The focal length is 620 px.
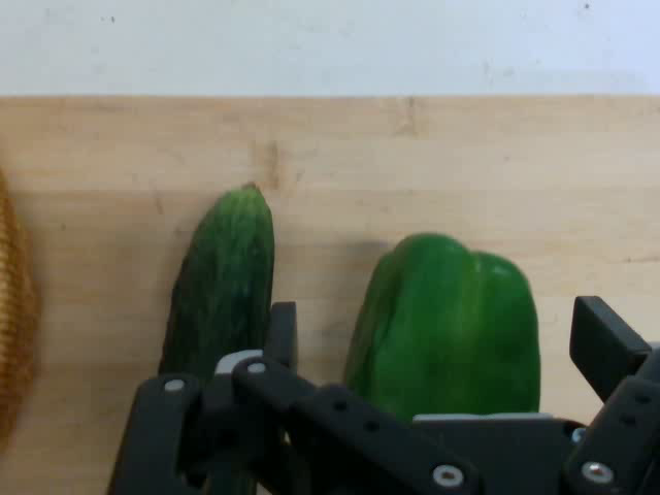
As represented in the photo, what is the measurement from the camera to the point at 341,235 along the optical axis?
26.7 cm

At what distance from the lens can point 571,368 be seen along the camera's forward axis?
0.838 ft

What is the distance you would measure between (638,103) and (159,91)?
220 millimetres

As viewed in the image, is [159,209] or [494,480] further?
[159,209]

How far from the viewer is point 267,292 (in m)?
0.240

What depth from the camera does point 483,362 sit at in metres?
0.207

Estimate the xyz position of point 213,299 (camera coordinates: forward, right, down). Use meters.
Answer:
(0.227, -0.042, 0.019)

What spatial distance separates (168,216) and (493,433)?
0.186 meters

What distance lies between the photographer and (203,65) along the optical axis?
0.288 m

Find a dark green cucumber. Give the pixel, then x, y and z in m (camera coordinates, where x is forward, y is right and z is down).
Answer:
(222, 284), at (0.229, -0.040, 0.014)

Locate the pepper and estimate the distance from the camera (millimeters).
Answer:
[449, 330], 207 millimeters

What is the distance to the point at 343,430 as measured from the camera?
0.106m

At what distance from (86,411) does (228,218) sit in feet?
0.305

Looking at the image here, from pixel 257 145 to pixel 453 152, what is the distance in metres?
0.087

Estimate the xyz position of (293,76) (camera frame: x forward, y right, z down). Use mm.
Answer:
(288, -17, -79)

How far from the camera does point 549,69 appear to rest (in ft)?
0.967

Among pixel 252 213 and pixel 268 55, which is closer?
pixel 252 213

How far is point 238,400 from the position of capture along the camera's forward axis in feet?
0.441
